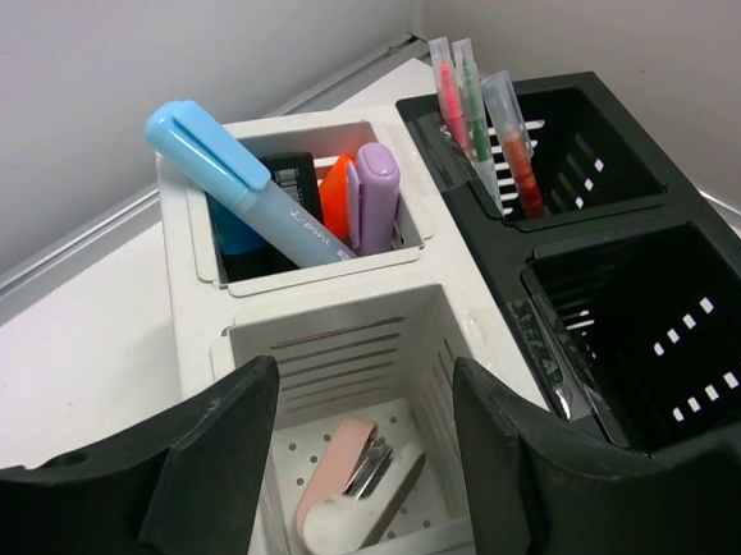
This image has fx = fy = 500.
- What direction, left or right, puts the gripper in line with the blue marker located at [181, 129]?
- Left, judging by the image.
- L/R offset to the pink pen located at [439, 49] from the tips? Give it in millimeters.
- About 31 millimeters to the right.
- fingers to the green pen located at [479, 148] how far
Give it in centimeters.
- roughly 13.6 centimeters
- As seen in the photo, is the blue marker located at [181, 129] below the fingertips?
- No.
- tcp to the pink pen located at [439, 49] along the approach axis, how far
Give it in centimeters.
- About 14.1 centimeters.
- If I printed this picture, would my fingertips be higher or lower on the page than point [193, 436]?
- In the picture, the fingertips appear higher than point [193, 436].
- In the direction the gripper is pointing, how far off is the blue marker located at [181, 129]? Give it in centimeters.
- Approximately 8.0 centimeters.
